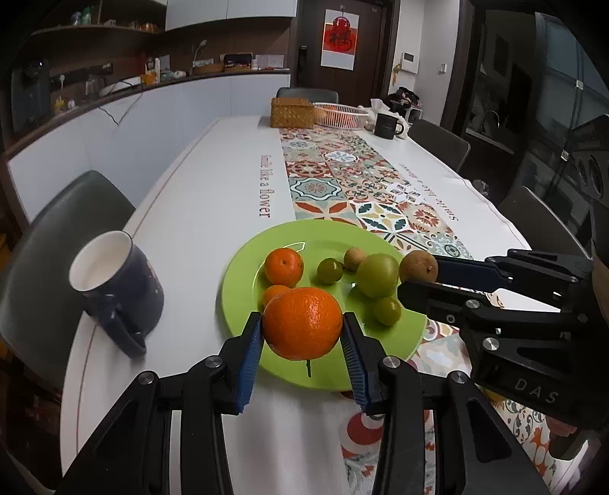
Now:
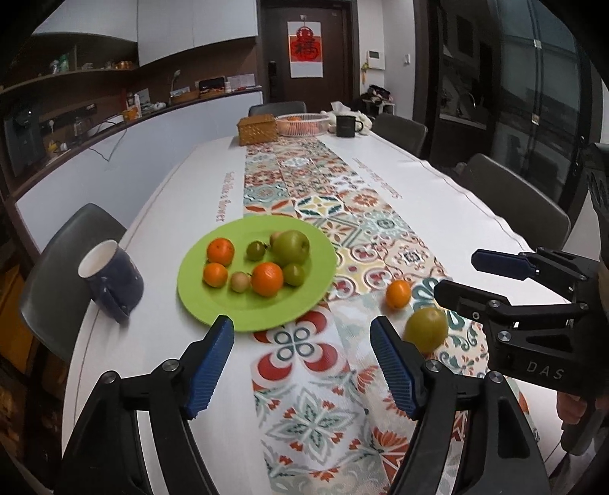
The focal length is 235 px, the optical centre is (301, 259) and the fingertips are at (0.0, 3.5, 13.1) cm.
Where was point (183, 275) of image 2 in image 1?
[229, 292]
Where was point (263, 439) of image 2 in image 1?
out of view
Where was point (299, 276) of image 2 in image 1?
[395, 315]
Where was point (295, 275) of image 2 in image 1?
[392, 313]
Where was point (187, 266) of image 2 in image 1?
[234, 278]
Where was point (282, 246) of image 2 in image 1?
[374, 274]
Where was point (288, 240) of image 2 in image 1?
[382, 267]
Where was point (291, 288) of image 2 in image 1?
[381, 328]
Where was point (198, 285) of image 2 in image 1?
[251, 307]
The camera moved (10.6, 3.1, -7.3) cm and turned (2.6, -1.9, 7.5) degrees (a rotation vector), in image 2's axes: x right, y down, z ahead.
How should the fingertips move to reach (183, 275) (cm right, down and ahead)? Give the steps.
Match in image 1: (229, 292)
Lens distortion: too large to triangulate
Depth ≈ 29.3 cm
Right of the camera ≈ -16.3 cm
Down from the camera ≈ 2.3 cm
Offset = (right, down, depth) - fingertips = (-16.3, 2.3, 29.3) - (0.0, 3.5, 13.1) = (-16.3, -1.2, 16.2) cm
Would the fingertips close on that exact spot? no
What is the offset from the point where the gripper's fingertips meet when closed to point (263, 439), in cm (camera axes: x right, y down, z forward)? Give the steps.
Match in image 1: out of view, so can't triangulate
Depth ≈ 16.2 cm
Right of the camera ≈ -3.5 cm
Down from the camera ≈ 16.2 cm
Offset = (right, down, depth) - fingertips = (-3.5, 16.2, 16.2) - (0.0, 3.5, 13.1) = (-3.5, 12.7, 3.1) cm
Would the fingertips close on that exact spot? no
